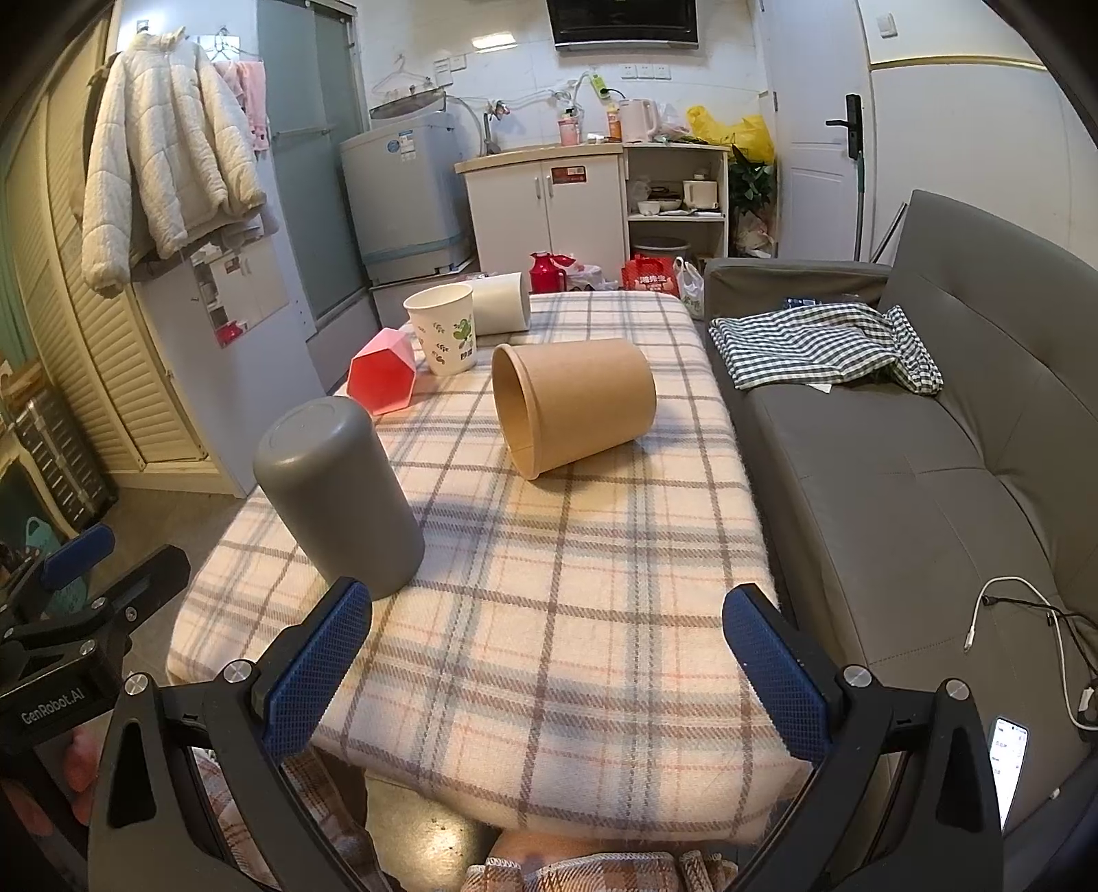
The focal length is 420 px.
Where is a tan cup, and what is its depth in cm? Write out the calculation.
Position in the image: (569, 401)
Opposite edges: (557, 343), (594, 453)
Apparent size = √((594 − 557)² + (453 − 343)²) = 116 px
Physical size ≈ 7.2 cm
Distance from the camera = focal length × physical size / apparent size = 420 × 7.2 / 116 = 26.1 cm
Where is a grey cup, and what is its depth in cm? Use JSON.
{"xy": [326, 475], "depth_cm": 17.2}
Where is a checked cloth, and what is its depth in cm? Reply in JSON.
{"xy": [550, 679], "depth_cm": 17.6}
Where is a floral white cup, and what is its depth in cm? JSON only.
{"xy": [440, 314], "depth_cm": 37.3}
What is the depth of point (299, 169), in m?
1.23
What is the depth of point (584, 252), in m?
1.76
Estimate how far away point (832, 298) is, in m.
0.88
